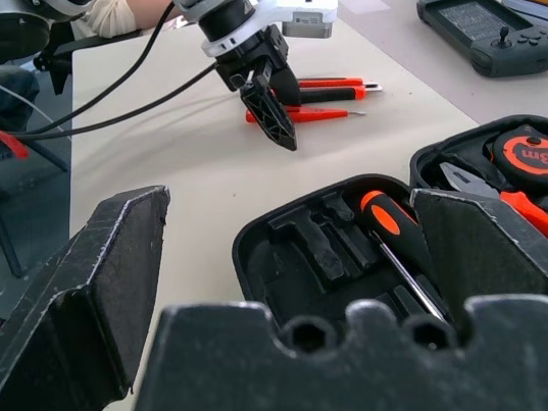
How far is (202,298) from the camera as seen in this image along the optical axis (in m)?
0.28

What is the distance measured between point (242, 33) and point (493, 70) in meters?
0.28

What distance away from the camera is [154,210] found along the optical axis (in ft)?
0.30

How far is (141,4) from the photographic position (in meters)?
0.92

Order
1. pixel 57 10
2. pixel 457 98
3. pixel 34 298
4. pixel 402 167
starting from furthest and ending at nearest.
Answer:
pixel 457 98, pixel 402 167, pixel 57 10, pixel 34 298

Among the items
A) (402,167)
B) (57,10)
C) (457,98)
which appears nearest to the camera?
(57,10)

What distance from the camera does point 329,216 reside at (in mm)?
299

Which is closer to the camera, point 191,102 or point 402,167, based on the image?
point 402,167

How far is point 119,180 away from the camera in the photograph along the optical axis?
375 millimetres

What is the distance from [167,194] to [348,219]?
0.20m

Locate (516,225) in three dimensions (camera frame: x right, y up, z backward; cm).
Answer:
(4.1, -0.3, -6.9)

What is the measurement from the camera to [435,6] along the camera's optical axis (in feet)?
1.74

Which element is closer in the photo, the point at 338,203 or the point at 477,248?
the point at 477,248

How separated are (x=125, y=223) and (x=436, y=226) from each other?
66 mm

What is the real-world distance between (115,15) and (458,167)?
0.88 metres

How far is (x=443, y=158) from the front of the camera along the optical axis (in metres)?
0.32

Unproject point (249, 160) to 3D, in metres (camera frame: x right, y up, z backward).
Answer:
(-0.022, 0.042, -0.377)

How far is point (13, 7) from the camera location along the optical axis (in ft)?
0.90

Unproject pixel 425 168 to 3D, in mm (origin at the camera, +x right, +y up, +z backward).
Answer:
(118, 29, -317)

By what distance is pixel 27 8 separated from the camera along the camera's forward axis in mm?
279

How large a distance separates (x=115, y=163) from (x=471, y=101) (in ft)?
1.20

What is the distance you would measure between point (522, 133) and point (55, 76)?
1.08m

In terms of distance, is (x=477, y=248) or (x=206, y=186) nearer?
(x=477, y=248)
